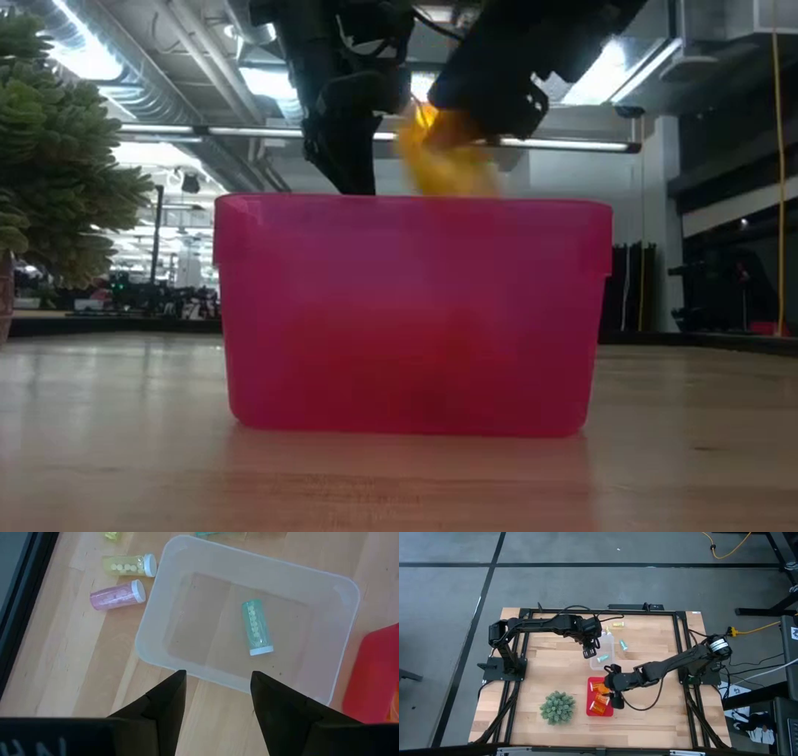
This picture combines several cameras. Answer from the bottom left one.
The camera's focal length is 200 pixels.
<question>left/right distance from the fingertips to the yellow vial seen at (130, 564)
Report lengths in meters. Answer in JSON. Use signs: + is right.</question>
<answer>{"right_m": -0.099}</answer>
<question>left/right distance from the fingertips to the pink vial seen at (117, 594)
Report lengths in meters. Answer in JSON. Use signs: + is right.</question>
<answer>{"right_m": -0.112}</answer>
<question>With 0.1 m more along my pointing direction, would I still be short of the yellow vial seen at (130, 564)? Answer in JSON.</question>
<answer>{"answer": true}</answer>
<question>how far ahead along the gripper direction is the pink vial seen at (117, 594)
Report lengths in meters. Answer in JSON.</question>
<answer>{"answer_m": 0.152}</answer>
